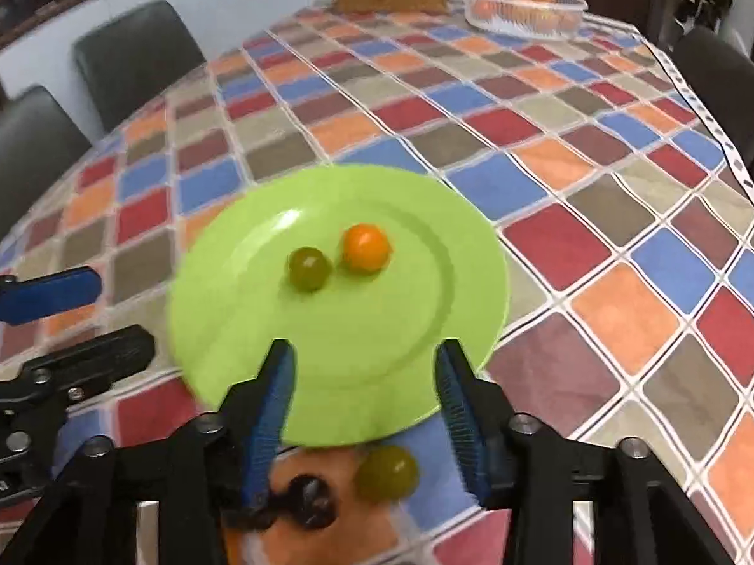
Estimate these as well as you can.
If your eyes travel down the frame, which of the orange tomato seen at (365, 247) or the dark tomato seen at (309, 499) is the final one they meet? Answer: The dark tomato.
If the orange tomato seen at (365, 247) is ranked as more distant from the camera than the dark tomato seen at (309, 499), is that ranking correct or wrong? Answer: Correct.
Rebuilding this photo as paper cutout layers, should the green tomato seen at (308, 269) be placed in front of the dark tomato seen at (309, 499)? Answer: No.
